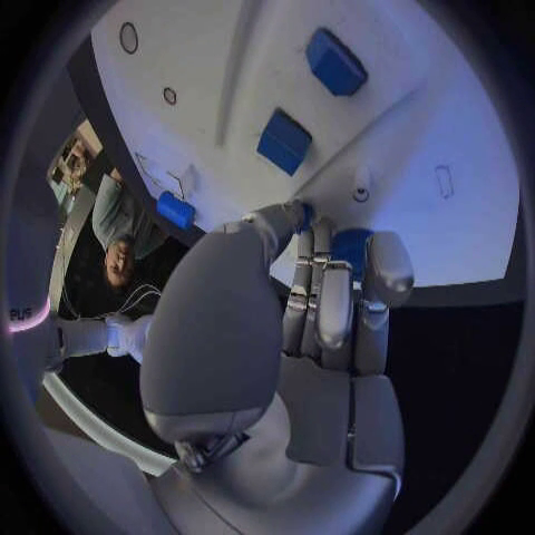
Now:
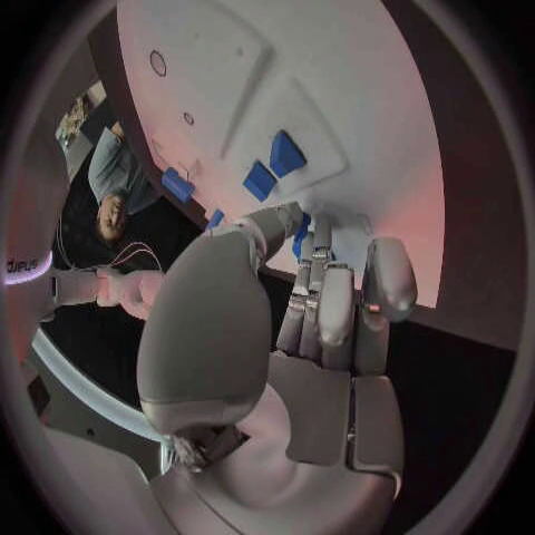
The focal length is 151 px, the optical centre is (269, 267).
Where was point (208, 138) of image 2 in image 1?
[199, 113]
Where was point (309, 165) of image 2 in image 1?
[369, 83]
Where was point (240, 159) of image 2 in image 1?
[247, 130]
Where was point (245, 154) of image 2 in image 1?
[255, 112]
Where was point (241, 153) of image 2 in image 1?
[247, 116]
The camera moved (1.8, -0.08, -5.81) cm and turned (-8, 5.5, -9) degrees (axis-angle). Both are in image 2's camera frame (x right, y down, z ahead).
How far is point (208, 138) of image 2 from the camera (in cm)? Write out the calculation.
Same point in image 1: (199, 113)
Lens distortion: too large to triangulate
Depth by eye ~ 11.4 cm
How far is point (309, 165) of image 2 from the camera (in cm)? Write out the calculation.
Same point in image 1: (369, 83)
Lens distortion: too large to triangulate
Depth by eye ~ 8.9 cm
